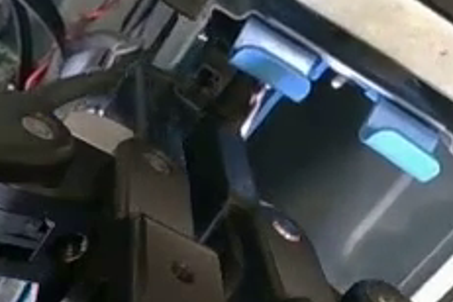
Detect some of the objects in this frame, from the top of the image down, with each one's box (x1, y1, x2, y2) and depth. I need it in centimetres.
- blue plastic latch: [231, 18, 322, 102], 14.7 cm
- blue plastic latch: [361, 100, 441, 182], 15.1 cm

